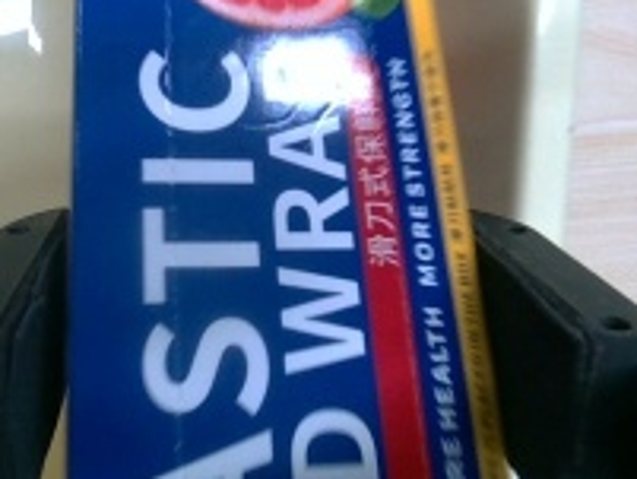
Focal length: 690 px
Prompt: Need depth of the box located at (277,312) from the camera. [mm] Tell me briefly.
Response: Estimated at 77 mm.

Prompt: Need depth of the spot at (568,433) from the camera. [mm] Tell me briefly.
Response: Estimated at 78 mm.

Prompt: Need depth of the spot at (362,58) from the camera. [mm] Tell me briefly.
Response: Estimated at 87 mm.

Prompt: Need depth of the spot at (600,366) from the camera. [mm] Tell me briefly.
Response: Estimated at 75 mm.

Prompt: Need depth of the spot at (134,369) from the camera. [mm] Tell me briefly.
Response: Estimated at 71 mm.

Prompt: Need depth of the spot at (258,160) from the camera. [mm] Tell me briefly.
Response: Estimated at 81 mm.

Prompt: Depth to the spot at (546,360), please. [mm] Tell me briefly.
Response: Depth: 80 mm.

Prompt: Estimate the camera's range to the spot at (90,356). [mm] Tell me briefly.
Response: I'd say 71 mm.

